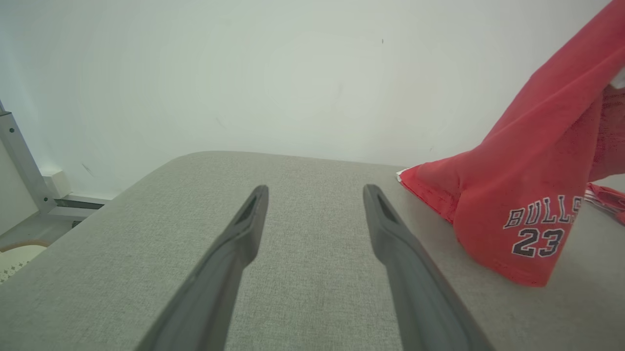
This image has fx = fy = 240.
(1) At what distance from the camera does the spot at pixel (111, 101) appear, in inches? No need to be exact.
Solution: 24 inches.
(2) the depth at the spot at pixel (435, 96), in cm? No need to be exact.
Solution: 58 centimeters.
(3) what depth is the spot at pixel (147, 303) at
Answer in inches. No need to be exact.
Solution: 8 inches.
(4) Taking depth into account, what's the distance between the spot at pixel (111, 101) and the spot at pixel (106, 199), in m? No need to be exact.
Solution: 0.33 meters.
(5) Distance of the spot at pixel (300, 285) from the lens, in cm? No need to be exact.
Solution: 23 centimeters.
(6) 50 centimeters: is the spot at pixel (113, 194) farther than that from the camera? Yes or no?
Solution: Yes.
